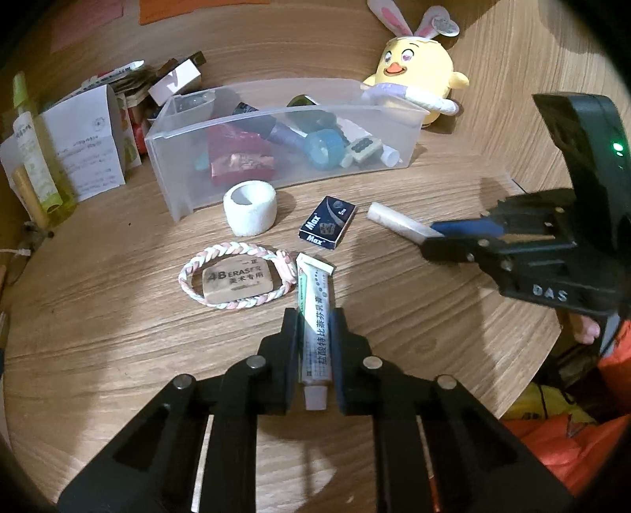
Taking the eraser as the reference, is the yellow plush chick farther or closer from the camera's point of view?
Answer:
farther
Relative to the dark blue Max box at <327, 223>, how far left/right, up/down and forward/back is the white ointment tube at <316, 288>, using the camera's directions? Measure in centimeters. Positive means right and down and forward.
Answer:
(-0.9, 4.1, -4.4)
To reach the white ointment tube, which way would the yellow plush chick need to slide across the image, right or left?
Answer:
left
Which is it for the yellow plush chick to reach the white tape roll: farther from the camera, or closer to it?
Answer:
closer
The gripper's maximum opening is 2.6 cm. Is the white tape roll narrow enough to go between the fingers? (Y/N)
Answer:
N
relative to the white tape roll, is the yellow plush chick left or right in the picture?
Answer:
right
